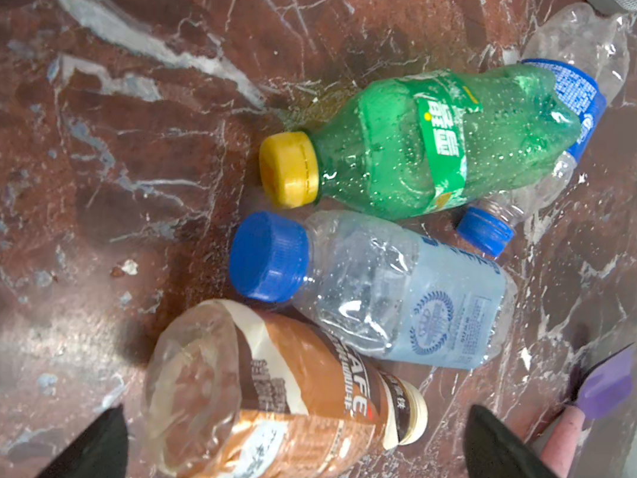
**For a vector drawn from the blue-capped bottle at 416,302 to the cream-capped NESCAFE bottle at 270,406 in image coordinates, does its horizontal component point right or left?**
left

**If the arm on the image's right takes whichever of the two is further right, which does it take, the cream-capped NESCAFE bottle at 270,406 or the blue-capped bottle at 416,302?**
the blue-capped bottle

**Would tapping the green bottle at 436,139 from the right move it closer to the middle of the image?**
yes

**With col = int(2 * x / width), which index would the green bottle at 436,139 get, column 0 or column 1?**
column 1

